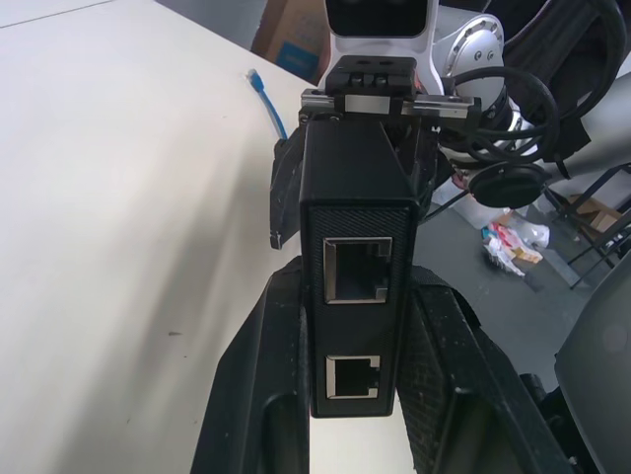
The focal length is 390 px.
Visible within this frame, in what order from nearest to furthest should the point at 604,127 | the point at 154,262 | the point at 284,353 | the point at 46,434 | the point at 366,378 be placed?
the point at 284,353 → the point at 366,378 → the point at 46,434 → the point at 154,262 → the point at 604,127

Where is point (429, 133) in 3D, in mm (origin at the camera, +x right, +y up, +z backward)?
(48, 45, -164)

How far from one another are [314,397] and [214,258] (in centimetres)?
17.8

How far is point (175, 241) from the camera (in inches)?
9.70

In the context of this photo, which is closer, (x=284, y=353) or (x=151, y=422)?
(x=284, y=353)

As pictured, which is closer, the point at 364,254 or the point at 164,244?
the point at 364,254

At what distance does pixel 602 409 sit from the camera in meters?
0.247

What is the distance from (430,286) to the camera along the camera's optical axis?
7.8cm

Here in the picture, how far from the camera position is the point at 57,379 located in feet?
0.532

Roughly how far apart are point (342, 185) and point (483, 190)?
20.5 centimetres

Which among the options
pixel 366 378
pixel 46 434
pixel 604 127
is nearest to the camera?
pixel 366 378

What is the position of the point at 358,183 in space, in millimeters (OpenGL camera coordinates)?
(8, 11, -75)

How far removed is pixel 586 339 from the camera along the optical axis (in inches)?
10.82

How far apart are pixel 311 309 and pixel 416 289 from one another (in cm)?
2.1

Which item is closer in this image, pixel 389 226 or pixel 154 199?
pixel 389 226

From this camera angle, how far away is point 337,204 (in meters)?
0.071

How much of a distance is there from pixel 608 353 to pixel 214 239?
27.1 centimetres

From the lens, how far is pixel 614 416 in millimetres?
238

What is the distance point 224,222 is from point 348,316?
0.217 m

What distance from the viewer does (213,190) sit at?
0.992 feet

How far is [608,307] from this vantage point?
0.869 feet

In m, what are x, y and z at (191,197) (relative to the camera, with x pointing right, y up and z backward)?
(-0.089, 0.032, -0.284)

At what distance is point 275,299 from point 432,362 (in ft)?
0.100
